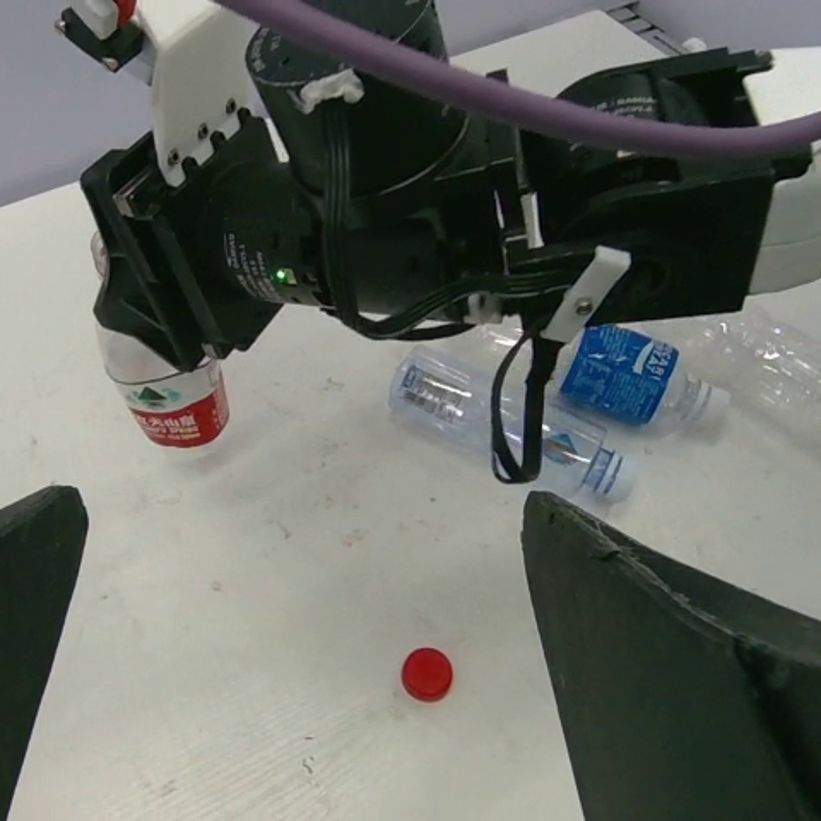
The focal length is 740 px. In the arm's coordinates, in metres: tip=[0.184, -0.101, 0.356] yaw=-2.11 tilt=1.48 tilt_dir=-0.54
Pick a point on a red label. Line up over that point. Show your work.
Red label: at (178, 404)
Where the gripper would land: (311, 779)
Gap right in the picture ≈ -0.083 m
Gap up in the picture ≈ 0.184 m
Picture right, in the arm's axes = (cos(yaw), sin(yaw)) = (cos(-2.11), sin(-2.11)) = (-0.513, -0.858)
Picture up, in the arm's axes = (-sin(yaw), cos(yaw)) = (0.858, -0.513)
Move = gap right * picture right + gap up * picture up = -0.083 * (-0.513, -0.858) + 0.184 * (0.858, -0.513) = (0.200, -0.023) m
Target = tip + move = (0.184, -0.101) + (0.200, -0.023) = (0.384, -0.124) m
Length of the move = sqrt(0.200^2 + (-0.023)^2) = 0.201 m
Lined up to begin with (within 0.02 m)? 0.201 >= 0.02, so no
